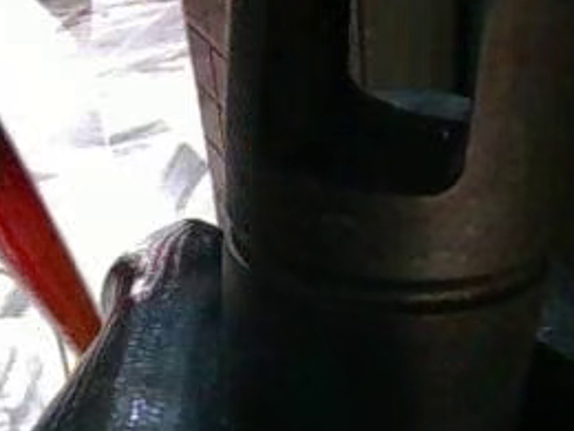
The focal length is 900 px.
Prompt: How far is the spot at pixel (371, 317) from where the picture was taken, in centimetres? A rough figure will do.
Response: It's roughly 6 centimetres from the lens.

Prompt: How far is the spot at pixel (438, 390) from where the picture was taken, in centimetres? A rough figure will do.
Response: It's roughly 6 centimetres from the lens.

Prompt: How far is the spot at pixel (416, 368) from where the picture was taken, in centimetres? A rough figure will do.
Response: It's roughly 6 centimetres from the lens.

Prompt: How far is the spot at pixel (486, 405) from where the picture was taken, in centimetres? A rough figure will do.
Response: It's roughly 6 centimetres from the lens.

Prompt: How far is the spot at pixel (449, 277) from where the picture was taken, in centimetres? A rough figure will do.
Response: It's roughly 6 centimetres from the lens.

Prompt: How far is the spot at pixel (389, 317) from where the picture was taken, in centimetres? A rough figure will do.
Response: It's roughly 6 centimetres from the lens.

